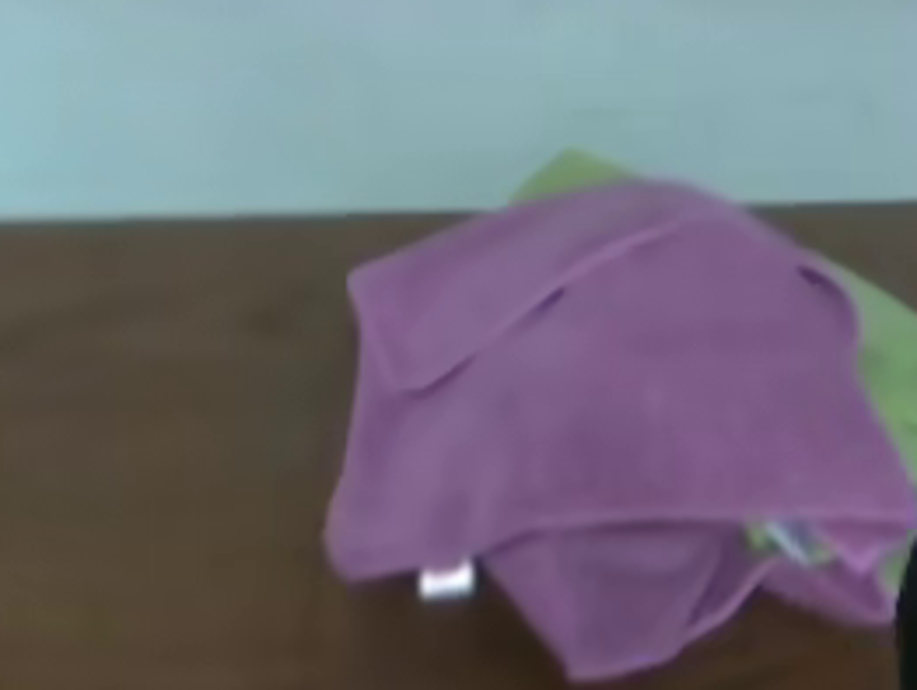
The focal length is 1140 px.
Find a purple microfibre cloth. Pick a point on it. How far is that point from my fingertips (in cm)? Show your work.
Where the fingertips would meet: at (333, 619), depth ≈ 9.5 cm
Purple microfibre cloth: at (614, 411), depth ≈ 43.8 cm
Ahead = object depth - fingertip depth = 43.8 - 9.5 = 34.3 cm
Right of the fingertips ≈ 10.7 cm
Down from the fingertips ≈ 4.6 cm
Straight-line distance = √(ahead² + right² + down²) = √(34.3² + 10.7² + 4.6²) = 36.2 cm
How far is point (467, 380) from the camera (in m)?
0.49
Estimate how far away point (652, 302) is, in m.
0.47
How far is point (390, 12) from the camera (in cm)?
63.0
